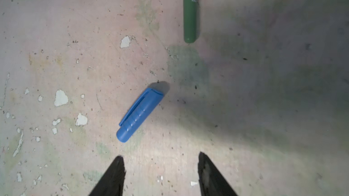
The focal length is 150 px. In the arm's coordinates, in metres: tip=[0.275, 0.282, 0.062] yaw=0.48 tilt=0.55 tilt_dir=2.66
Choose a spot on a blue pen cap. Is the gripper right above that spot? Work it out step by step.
Blue pen cap: at (140, 115)
Where the gripper would land: (175, 133)
Gap right in the picture ~ -0.030 m
Gap up in the picture ~ 0.017 m
Picture right, in the arm's axes = (cos(yaw), sin(yaw)) = (cos(0.48), sin(0.48)) = (0.887, 0.462)
Picture up, in the arm's axes = (-sin(yaw), cos(yaw)) = (-0.462, 0.887)
Move = gap right * picture right + gap up * picture up = -0.030 * (0.887, 0.462) + 0.017 * (-0.462, 0.887) = (-0.034, 0.001) m
Goal = tip + move = (0.275, 0.282) + (-0.034, 0.001) = (0.241, 0.283) m
Length of the move = sqrt((-0.034)**2 + 0.001**2) = 0.034 m
Lined up (within 0.02 m)? 0.034 >= 0.02, so no
